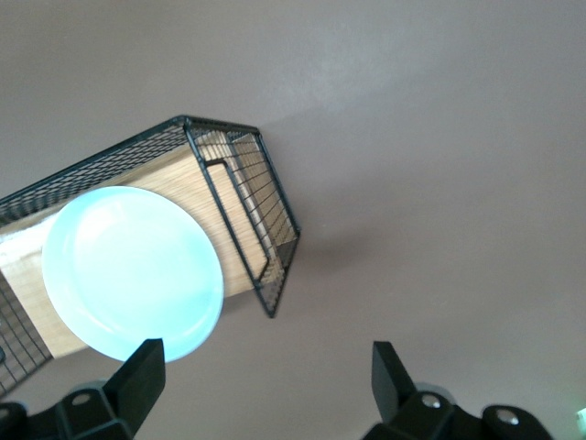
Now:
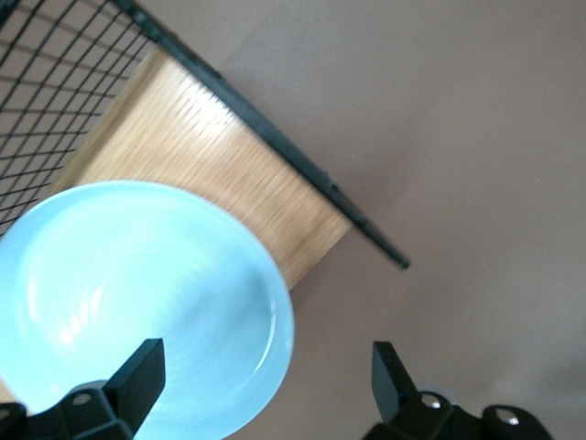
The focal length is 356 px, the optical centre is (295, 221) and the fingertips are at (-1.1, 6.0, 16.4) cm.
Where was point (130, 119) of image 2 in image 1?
[182, 162]
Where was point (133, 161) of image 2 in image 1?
[173, 184]
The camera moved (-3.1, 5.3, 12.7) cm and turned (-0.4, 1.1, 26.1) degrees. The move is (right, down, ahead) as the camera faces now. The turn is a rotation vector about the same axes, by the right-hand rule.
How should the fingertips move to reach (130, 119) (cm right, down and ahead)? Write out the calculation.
Match in image 1: (182, 162)
Lens distortion: small
Without the rotation = (182, 162) rotated by (0.4, -1.1, -26.1) degrees = (159, 217)
Parallax in y = 217 - 119 = 98 px
Pixels from centre = 217 - 221 = -4 px
Depth = (focal length * move down - pixels from centre * move ahead) / parallax = (356 * 5.3 - (-4) * 12.7) / 98 = (1886.8 - (-50.8)) / 98 = 1937.6 / 98 = 19.8 cm
Right of the camera = (x - centre x) * depth / focal length = (130 - 295) * 19.8 / 356 = -9.2 cm
Down from the camera = (y - centre y) * depth / focal length = (119 - 221) * 19.8 / 356 = -5.7 cm
Offset = (right, down, depth) - fingertips = (-9.2, -5.7, 19.8) - (-1.1, 6.0, 16.4) = (-8.1, -11.7, 3.4) cm
Would the fingertips close on that exact spot? no
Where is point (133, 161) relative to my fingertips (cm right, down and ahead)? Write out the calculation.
Match in image 1: (173, 184)
Lens distortion: small
Without the rotation = (173, 184) rotated by (0.4, -1.1, -26.1) degrees = (161, 241)
Parallax in y = 241 - 161 = 80 px
Pixels from centre = 241 - 221 = 20 px
Depth = (focal length * move down - pixels from centre * move ahead) / parallax = (356 * 5.3 - 20 * 12.7) / 80 = (1886.8 - 254) / 80 = 1632.8 / 80 = 20.4 cm
Right of the camera = (x - centre x) * depth / focal length = (133 - 295) * 20.4 / 356 = -9.3 cm
Down from the camera = (y - centre y) * depth / focal length = (161 - 221) * 20.4 / 356 = -3.4 cm
Offset = (right, down, depth) - fingertips = (-9.3, -3.4, 20.4) - (-1.1, 6.0, 16.4) = (-8.2, -9.4, 4.0) cm
Would the fingertips close on that exact spot? no
